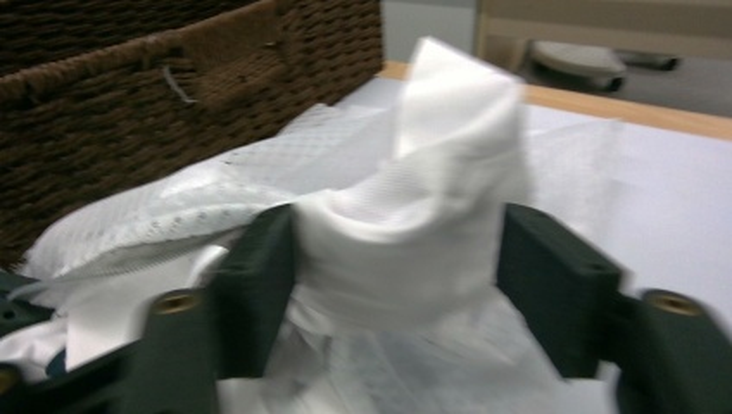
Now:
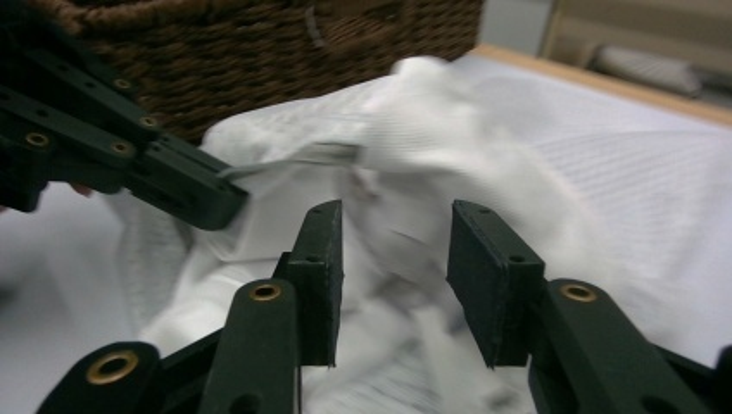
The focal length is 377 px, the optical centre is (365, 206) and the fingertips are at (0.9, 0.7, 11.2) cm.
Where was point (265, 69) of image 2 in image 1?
[129, 138]
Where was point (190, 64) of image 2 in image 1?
[23, 151]
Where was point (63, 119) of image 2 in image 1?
out of view
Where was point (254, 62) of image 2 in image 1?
[113, 134]
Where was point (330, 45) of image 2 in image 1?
[205, 99]
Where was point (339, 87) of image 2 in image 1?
[230, 137]
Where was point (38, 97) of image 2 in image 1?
out of view
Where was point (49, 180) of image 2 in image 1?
out of view
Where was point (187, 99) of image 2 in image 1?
[30, 189]
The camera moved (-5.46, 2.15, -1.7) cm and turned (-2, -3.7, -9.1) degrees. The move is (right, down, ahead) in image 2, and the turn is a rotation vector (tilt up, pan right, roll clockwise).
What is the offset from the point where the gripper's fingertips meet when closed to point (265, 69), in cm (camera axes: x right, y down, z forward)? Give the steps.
Same point in image 1: (129, 138)
Lens distortion: small
With the camera's turn undone = (129, 138) rotated by (2, 3.7, 9.1) degrees = (174, 93)
Disparity in x = 174 - 265 = -91 px
Pixels from centre = 174 - 365 = -191 px
Depth = (focal length * move right - pixels from centre * move ahead) / disparity = (377 * (-5.46) - (-191) * (-1.7)) / (-91) = (-2058.42 - 324.7) / (-91) = -2383.12 / (-91) = 26.2 cm
Right of the camera = (x - centre x) * depth / focal length = (265 - 365) * 26.2 / 377 = -6.9 cm
Down from the camera = (y - centre y) * depth / focal length = (69 - 206) * 26.2 / 377 = -9.5 cm
Offset = (right, down, depth) - fingertips = (-6.9, -9.5, 26.2) - (0.9, 0.7, 11.2) = (-7.8, -10.2, 15.0) cm
If I closed now, would that point be between the fingertips? no
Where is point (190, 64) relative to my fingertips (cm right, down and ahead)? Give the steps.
Same point in image 1: (23, 151)
Lens distortion: small
With the camera's turn undone = (23, 151) rotated by (2, 3.7, 9.1) degrees = (76, 92)
Disparity in x = 76 - 190 = -114 px
Pixels from centre = 76 - 365 = -289 px
Depth = (focal length * move right - pixels from centre * move ahead) / disparity = (377 * (-5.46) - (-289) * (-1.7)) / (-114) = (-2058.42 - 491.3) / (-114) = -2549.72 / (-114) = 22.4 cm
Right of the camera = (x - centre x) * depth / focal length = (190 - 365) * 22.4 / 377 = -10.4 cm
Down from the camera = (y - centre y) * depth / focal length = (64 - 206) * 22.4 / 377 = -8.4 cm
Offset = (right, down, depth) - fingertips = (-10.4, -8.4, 22.4) - (0.9, 0.7, 11.2) = (-11.3, -9.1, 11.2) cm
If I closed now, would that point be between the fingertips? no
